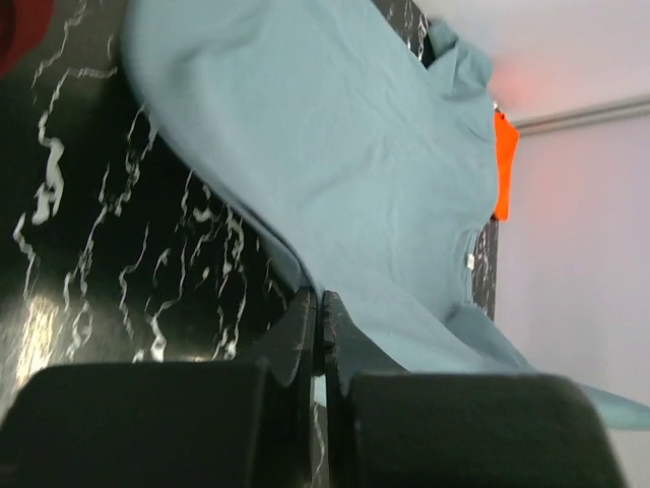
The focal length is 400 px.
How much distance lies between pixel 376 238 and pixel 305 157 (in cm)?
14.9

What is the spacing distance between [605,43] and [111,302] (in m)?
0.79

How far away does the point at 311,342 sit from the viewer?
0.09 meters

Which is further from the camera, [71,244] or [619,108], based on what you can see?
[619,108]

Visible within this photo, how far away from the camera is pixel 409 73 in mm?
542

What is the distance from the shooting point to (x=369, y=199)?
484 mm

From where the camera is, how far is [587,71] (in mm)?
709

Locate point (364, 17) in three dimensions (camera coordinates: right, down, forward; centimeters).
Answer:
(4.4, -27.1, 46.3)

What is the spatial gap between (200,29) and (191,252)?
179 millimetres

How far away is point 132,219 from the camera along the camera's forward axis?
11.15 inches

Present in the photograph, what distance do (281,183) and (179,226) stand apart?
0.11 metres

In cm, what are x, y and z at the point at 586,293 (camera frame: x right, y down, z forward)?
(52.3, 9.1, 78.8)

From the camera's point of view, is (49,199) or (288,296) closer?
(49,199)

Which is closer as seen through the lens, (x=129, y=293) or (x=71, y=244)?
(x=71, y=244)

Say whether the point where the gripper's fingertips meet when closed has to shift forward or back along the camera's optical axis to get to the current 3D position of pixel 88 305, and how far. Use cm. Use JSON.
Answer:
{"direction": "forward", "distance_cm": 11.2}

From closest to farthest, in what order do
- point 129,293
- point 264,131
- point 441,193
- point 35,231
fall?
point 35,231 → point 129,293 → point 264,131 → point 441,193

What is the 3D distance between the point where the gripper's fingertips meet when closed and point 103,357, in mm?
199

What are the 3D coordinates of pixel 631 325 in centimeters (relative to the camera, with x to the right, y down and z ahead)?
(57.4, 14.7, 73.7)

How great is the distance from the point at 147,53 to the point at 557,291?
847 mm

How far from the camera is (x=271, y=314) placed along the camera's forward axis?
37.9cm

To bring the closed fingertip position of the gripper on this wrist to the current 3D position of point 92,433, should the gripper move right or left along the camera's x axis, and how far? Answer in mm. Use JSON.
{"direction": "left", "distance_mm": 16}

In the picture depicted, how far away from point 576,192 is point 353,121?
0.62 metres

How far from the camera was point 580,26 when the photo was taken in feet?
1.98

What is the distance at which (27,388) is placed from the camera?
0.03 meters

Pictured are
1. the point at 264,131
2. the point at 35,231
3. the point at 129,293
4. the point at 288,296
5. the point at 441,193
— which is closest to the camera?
the point at 35,231

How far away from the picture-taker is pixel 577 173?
83.4cm

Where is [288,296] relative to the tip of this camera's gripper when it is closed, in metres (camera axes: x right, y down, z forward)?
(-0.036, 0.029, 0.247)
